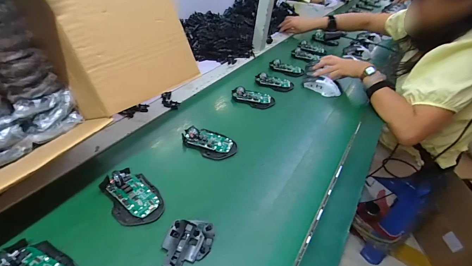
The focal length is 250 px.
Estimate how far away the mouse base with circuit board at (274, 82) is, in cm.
74.9
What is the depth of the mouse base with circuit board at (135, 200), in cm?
40.9
